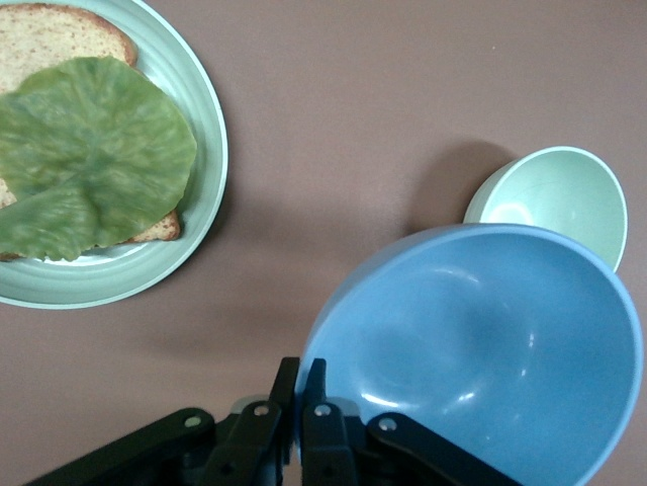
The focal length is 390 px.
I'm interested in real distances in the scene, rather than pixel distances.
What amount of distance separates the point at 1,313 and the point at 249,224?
6.87 inches

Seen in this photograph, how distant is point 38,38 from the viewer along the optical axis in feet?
0.728

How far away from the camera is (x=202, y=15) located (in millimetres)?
261

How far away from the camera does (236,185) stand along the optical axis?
28.4 cm

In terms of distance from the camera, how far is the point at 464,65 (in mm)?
311

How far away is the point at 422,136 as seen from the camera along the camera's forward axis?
1.022 ft

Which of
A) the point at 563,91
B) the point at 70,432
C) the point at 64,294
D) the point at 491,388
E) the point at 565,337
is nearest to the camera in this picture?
the point at 565,337

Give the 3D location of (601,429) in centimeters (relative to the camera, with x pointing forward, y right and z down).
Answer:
(15.4, 10.9, 7.2)

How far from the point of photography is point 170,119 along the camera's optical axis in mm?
239

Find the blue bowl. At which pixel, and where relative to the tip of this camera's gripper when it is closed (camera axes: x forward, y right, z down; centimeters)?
(484, 349), offset (2.8, 8.8, -1.2)

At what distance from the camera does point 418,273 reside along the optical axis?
18.0cm

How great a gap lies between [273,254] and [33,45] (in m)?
0.191

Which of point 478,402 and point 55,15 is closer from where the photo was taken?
point 478,402

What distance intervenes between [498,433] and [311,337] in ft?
0.359

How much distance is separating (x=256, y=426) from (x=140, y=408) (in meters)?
0.231

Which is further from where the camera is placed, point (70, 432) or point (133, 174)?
point (70, 432)

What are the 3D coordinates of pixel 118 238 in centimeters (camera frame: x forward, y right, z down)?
(24.1, -12.9, -0.6)

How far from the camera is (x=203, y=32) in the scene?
10.33 inches
